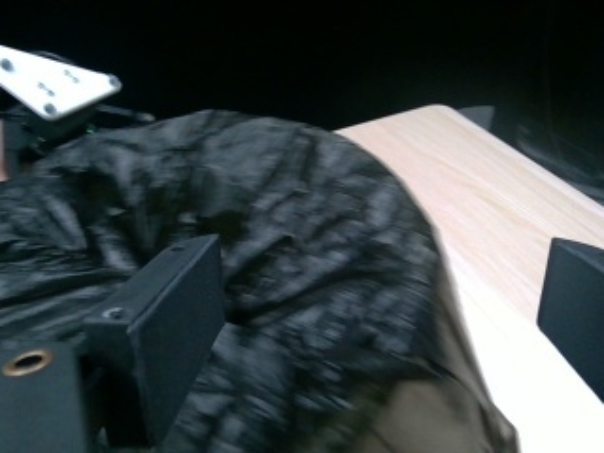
Relative to the camera, the spot at pixel (433, 25) sits at a depth of 1.2m.
In camera coordinates, the spot at pixel (599, 33) has a depth of 1.2m.
Comparing the spot at pixel (584, 121) with the spot at pixel (525, 168), the object at greater depth is the spot at pixel (584, 121).
From the look of it, the spot at pixel (414, 40) is 1.2m from the camera.
